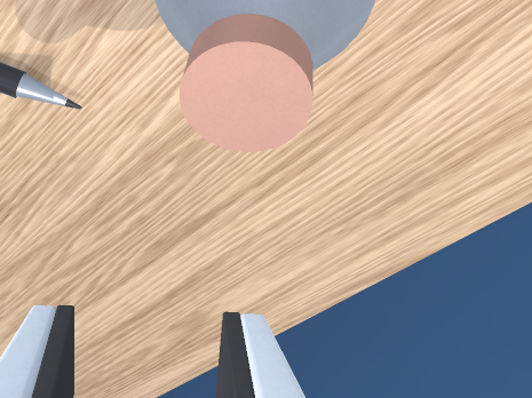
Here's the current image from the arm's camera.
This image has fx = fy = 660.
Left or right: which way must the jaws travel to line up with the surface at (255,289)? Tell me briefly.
Going by the photo, right.

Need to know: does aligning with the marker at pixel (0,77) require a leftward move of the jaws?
Yes.

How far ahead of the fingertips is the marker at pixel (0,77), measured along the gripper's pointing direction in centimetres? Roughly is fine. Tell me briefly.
It's 32cm.

